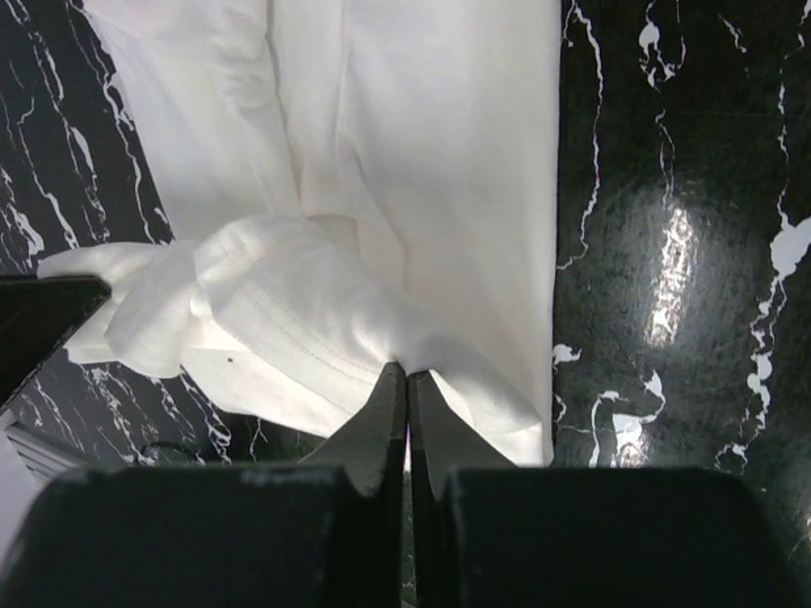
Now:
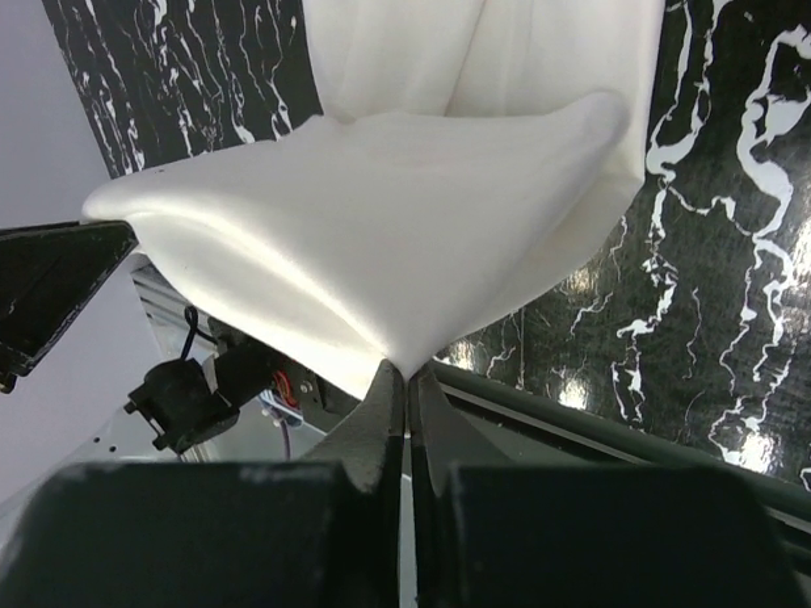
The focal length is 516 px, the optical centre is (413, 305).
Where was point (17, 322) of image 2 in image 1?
out of view
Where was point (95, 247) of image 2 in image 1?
moved
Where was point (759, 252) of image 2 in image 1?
hidden
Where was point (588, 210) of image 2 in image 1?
hidden
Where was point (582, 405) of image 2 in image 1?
out of view
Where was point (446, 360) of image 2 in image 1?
hidden
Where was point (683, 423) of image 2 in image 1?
out of view
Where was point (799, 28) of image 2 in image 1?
hidden
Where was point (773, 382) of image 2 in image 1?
out of view
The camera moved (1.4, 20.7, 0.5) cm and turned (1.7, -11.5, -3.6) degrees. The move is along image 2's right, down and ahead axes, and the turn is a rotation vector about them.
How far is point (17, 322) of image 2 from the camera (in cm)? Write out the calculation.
In image 1: out of view, so can't triangulate
Depth by eye ≈ 23.9 cm
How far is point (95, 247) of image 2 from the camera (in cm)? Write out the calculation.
In image 1: it moved, so can't triangulate
Depth by eye ≈ 25.4 cm
